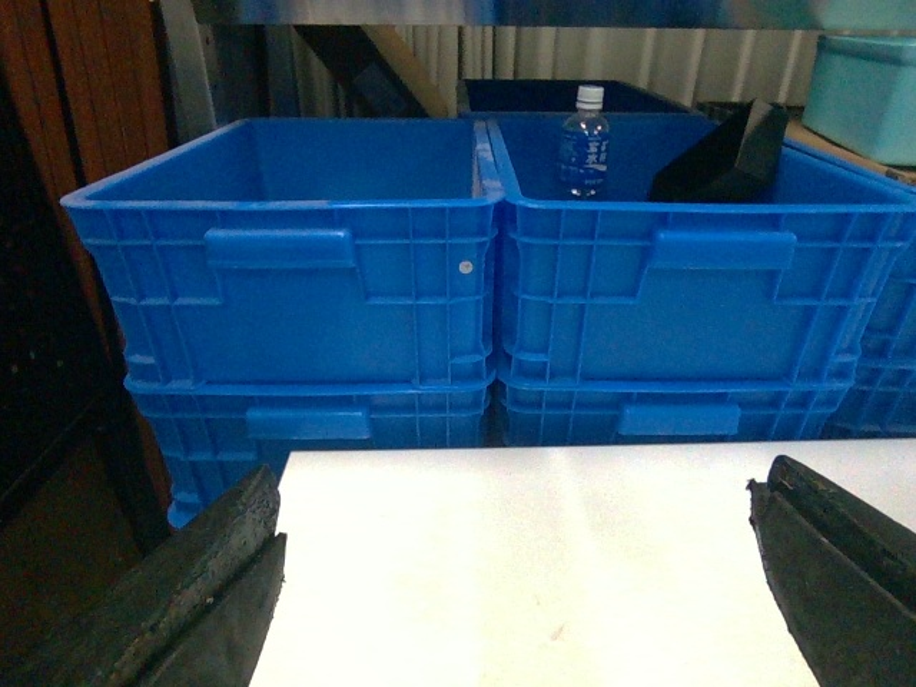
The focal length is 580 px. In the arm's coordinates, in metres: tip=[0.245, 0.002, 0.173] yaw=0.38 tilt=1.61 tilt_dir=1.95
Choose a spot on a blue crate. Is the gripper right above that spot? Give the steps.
Blue crate: at (281, 251)
Spot straight below the gripper: below the picture
Gap right in the picture ≈ -0.140 m
Gap up in the picture ≈ 0.310 m
Picture right, in the arm's axes = (cos(yaw), sin(yaw)) = (cos(0.38), sin(0.38)) = (0.929, 0.371)
Picture up, in the arm's axes = (-sin(yaw), cos(yaw)) = (-0.371, 0.929)
Move = gap right × picture right + gap up × picture up = -0.140 × (0.929, 0.371) + 0.310 × (-0.371, 0.929) = (-0.245, 0.236) m
Goal = tip + move = (0.245, 0.002) + (-0.245, 0.236) = (0.000, 0.238) m
Length of the move = √((-0.245)² + 0.236²) = 0.340 m
Lined up (within 0.02 m)? 0.340 ≥ 0.02, so no
